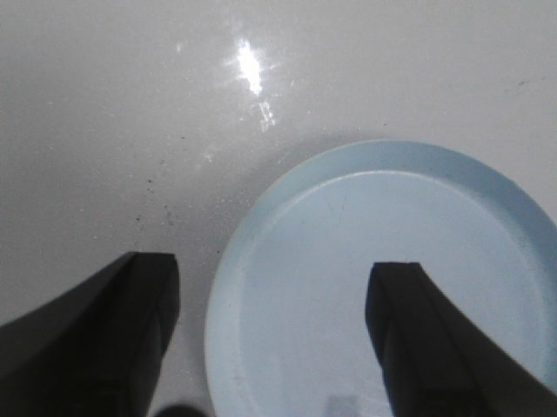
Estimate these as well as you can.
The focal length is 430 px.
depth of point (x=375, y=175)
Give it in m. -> Looks like 0.235 meters.
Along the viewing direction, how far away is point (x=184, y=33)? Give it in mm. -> Point (x=184, y=33) sits about 248 millimeters away.
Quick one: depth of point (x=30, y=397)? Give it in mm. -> Close to 63 millimeters.
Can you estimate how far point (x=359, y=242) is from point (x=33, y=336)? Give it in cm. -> My estimate is 17.5 centimeters.
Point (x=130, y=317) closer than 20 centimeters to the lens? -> Yes
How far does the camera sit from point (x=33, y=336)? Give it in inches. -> The camera is 2.8 inches from point (x=33, y=336).
